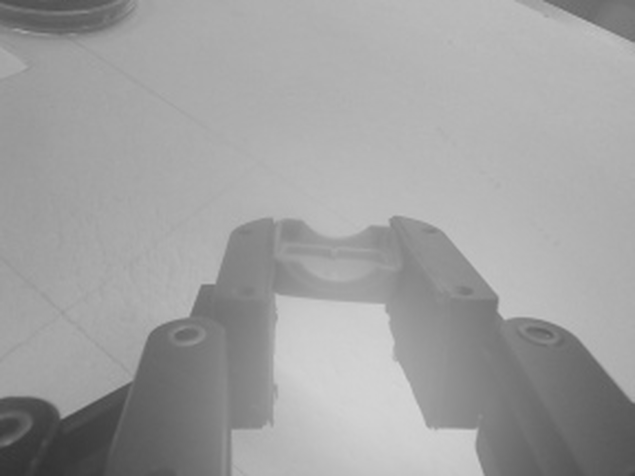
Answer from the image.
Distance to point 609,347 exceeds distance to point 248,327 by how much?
10.8 centimetres

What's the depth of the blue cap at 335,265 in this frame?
8.3 centimetres

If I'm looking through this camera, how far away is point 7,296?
13.0 centimetres

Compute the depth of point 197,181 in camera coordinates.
17.5 centimetres

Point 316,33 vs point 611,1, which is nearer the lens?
point 316,33

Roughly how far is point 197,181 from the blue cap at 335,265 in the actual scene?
10.6 centimetres

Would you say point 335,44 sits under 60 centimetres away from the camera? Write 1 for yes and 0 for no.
1

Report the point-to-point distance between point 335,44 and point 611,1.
152.9 centimetres

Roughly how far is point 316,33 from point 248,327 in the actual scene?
23.7 centimetres

